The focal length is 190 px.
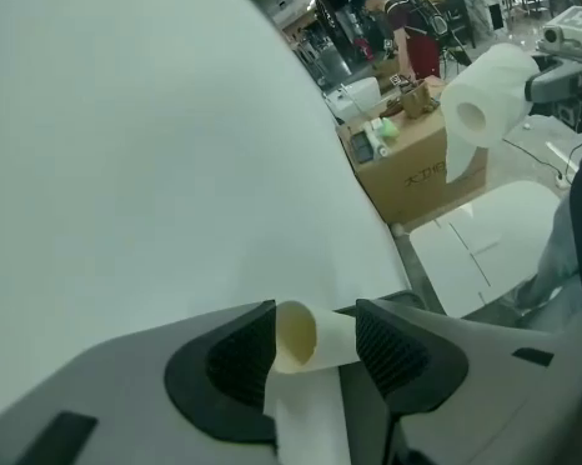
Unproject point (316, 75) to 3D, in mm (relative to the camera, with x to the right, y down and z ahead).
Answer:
(450, -3235, 3116)

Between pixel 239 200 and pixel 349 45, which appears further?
pixel 349 45

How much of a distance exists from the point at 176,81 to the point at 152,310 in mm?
228

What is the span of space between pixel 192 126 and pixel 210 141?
2.4cm

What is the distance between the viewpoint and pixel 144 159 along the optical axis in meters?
0.12

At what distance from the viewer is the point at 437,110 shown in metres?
0.73

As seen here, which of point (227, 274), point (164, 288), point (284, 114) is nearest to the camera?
point (164, 288)

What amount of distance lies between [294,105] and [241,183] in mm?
535

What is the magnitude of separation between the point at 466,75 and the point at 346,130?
3.933 feet

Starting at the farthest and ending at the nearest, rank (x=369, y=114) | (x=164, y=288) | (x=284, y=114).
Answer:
(x=369, y=114), (x=284, y=114), (x=164, y=288)

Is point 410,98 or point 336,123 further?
point 336,123

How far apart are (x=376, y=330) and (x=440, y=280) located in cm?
73.0

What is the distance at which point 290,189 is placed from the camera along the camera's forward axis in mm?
296

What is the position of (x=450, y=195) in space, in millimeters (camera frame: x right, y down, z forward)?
(1051, -228, 977)

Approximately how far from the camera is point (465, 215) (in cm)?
59.4

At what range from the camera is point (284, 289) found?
0.19 metres

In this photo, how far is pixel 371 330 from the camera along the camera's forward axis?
7.7cm

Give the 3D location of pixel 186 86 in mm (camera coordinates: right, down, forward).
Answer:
(-128, -166, 173)

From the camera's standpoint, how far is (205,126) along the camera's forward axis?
0.598 ft

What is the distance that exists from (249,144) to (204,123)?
7.5 cm

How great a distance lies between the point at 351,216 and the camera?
0.55 metres

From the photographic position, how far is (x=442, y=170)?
2.799 ft
